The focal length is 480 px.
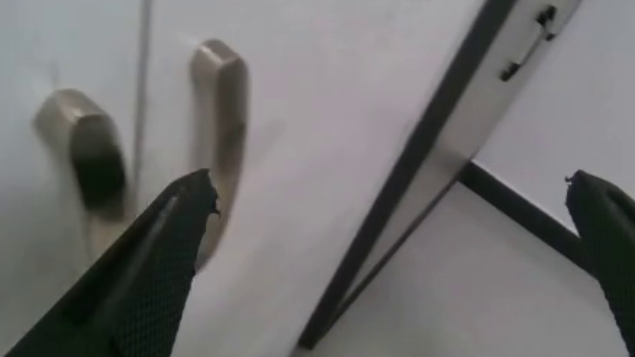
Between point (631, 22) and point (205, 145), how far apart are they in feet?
4.048

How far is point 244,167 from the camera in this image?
0.256 m

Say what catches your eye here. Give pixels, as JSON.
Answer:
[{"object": "door handles", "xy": [219, 125]}]

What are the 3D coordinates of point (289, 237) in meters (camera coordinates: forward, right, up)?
(0.381, -0.023, -0.048)

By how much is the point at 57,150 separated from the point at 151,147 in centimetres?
4.1

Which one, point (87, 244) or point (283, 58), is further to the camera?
point (283, 58)

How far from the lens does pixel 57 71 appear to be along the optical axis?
138 mm

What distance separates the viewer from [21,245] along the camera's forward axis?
14.9 cm

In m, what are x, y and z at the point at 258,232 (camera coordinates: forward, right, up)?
(0.324, -0.040, -0.037)

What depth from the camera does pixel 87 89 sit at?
0.487ft

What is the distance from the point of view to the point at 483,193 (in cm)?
136.6

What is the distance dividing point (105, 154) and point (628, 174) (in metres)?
1.397

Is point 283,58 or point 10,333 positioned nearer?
point 10,333

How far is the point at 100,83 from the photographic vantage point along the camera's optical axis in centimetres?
15.2

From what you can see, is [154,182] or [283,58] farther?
[283,58]

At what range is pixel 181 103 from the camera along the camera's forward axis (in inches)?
7.44

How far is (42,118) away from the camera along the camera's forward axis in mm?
139
